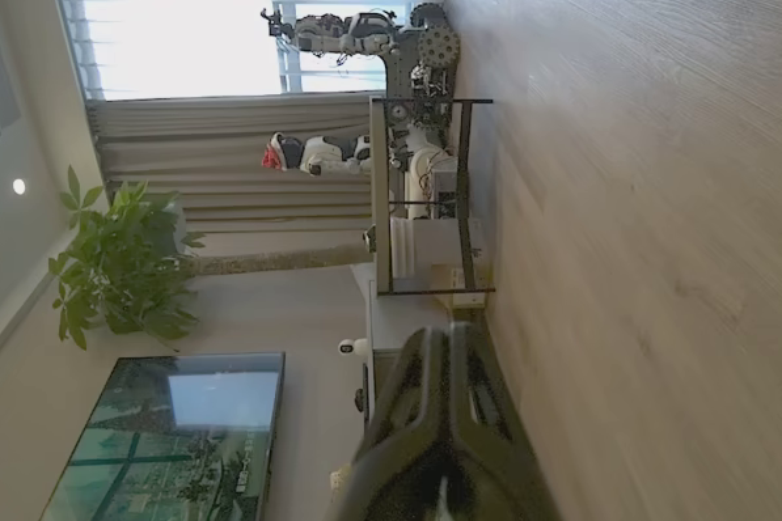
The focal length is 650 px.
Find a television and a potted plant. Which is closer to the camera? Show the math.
Television: pixel (155, 483), depth ≈ 260.9 cm
Potted plant: pixel (121, 259), depth ≈ 355.0 cm
Depths: 260.9 < 355.0
Closer: television
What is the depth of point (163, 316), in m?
3.510
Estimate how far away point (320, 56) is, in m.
3.505
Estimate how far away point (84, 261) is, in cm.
353.6
